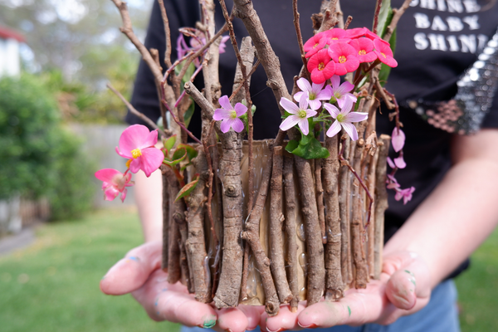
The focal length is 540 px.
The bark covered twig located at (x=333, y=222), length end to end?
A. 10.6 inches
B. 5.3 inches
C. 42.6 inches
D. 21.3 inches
B. 5.3 inches
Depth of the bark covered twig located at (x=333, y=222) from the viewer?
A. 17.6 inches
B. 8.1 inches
A. 17.6 inches
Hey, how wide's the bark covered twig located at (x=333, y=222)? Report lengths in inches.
0.4 inches.
